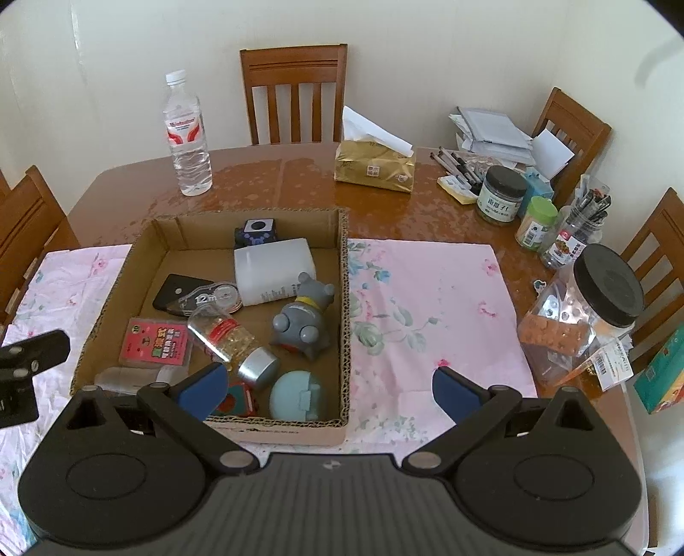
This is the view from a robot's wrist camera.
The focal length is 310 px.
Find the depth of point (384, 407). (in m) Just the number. 0.287
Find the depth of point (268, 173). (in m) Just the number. 0.534
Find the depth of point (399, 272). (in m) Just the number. 0.390
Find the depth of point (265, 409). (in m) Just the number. 0.268
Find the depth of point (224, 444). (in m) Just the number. 0.061
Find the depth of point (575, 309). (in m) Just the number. 0.244
